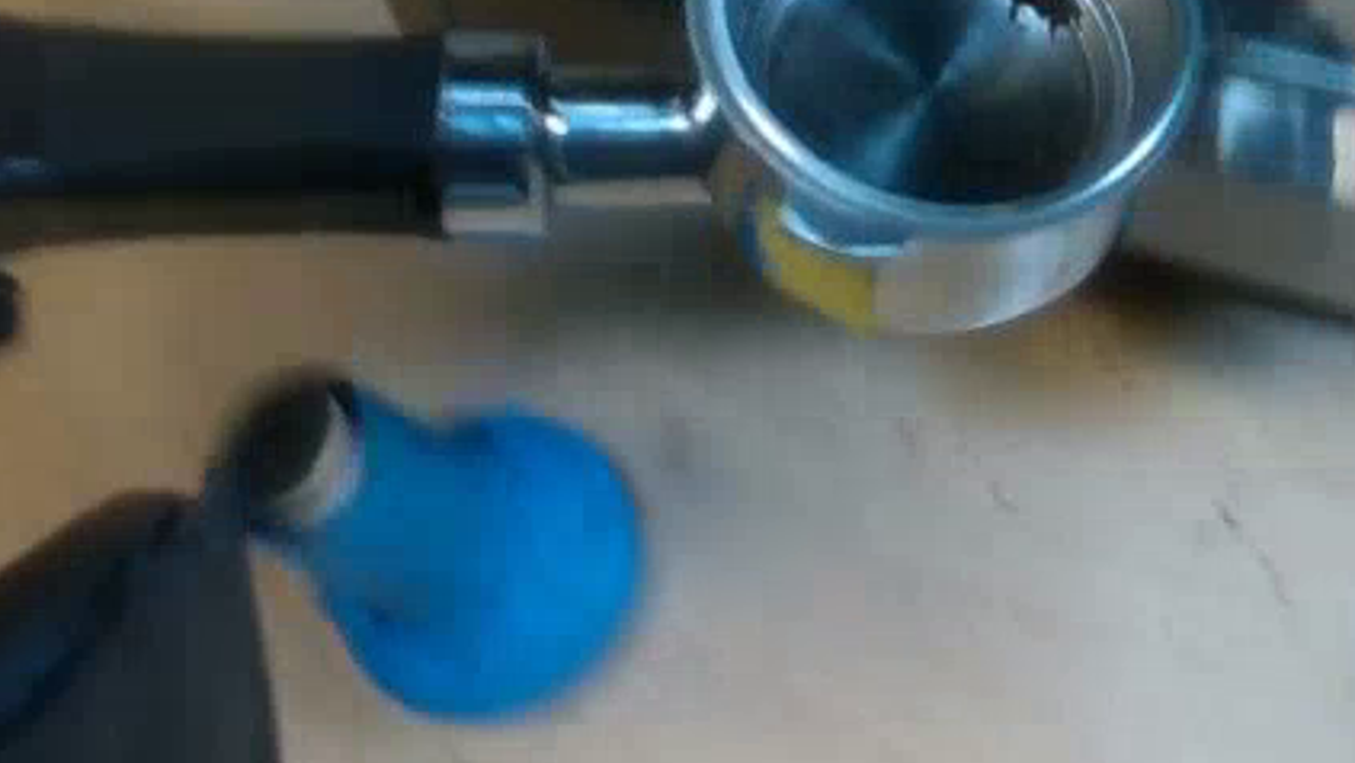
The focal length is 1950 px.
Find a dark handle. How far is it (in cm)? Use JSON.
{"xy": [36, 129], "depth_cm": 24.2}
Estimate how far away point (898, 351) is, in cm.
33.5
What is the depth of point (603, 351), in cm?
34.9
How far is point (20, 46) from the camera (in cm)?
24.5
